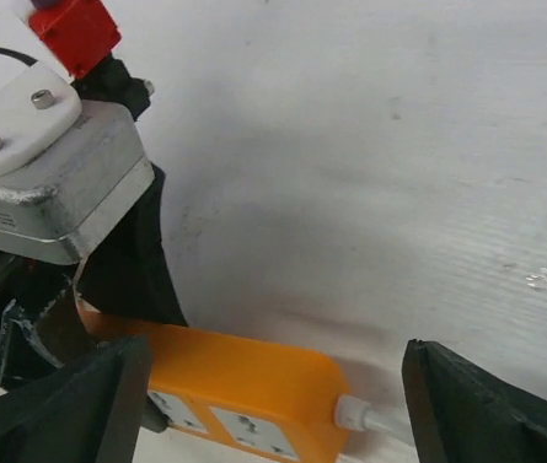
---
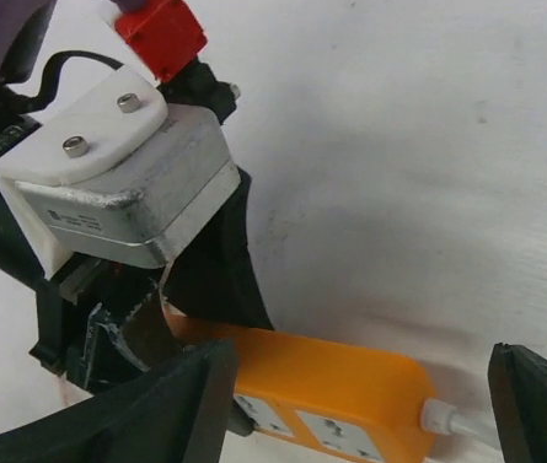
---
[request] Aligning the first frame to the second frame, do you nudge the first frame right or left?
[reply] right
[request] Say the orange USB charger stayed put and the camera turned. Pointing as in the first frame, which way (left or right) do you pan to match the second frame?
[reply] left
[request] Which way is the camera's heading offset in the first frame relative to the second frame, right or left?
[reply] right
